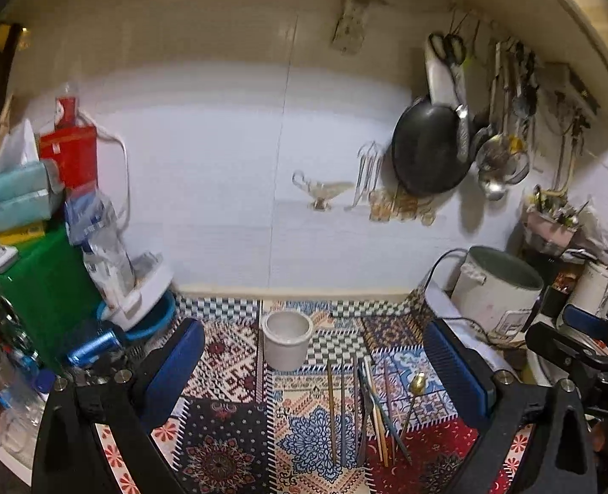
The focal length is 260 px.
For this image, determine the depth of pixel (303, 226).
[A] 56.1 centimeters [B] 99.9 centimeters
[A]

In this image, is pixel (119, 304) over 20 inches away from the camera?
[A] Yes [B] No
[B]

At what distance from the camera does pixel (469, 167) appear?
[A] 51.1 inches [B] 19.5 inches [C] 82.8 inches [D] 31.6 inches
[B]

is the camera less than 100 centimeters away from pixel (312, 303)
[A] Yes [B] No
[A]

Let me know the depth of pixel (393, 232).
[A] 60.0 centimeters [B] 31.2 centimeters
[A]

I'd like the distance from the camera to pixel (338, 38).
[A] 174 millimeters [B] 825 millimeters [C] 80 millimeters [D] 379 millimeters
[D]

